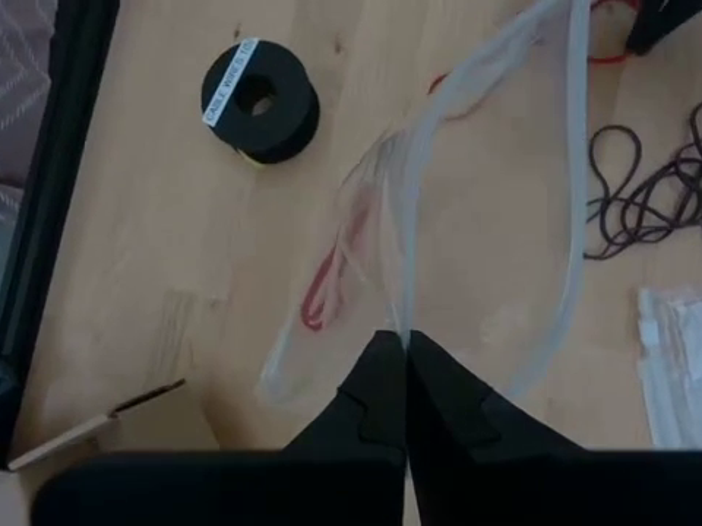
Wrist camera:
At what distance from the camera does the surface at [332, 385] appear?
0.304 m
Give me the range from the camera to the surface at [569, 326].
0.288 m
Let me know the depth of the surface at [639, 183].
0.286 m
